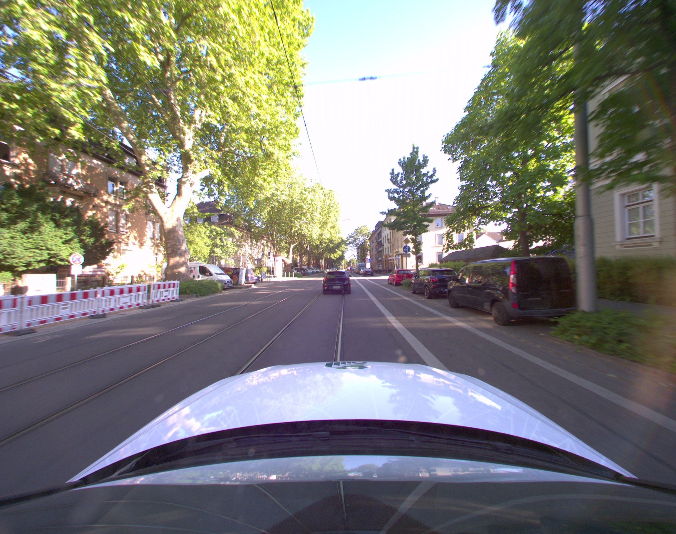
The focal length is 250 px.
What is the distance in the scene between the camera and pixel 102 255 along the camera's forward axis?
1872cm

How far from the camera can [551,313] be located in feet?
20.4

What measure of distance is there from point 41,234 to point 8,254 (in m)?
1.72

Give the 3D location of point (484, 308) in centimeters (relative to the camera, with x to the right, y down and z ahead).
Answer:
(431, 129, 766)

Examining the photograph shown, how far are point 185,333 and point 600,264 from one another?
1378 centimetres

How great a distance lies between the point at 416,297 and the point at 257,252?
5853 centimetres

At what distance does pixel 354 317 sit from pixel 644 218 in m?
11.4

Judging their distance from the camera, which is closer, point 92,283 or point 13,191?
point 13,191

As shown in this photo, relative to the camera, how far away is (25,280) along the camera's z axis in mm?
14898

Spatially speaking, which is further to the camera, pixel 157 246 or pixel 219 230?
pixel 219 230

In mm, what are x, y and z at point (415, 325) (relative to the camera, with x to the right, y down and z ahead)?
(1966, 1586, 6795)

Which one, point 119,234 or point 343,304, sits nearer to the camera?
point 343,304

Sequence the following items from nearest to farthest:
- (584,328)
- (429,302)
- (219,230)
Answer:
(584,328)
(429,302)
(219,230)

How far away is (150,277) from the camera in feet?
94.9

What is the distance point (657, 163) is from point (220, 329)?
9.24m

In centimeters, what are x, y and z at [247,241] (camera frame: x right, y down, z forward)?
(-2200, -552, 5840)

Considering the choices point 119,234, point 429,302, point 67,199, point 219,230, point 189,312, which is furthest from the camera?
point 219,230

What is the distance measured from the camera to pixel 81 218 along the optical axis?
1794 centimetres

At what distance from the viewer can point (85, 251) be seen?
57.0 ft

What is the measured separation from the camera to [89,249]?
1766 cm

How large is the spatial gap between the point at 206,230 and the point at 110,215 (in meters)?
15.1

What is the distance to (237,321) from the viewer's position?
785cm

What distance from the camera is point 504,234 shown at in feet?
59.9
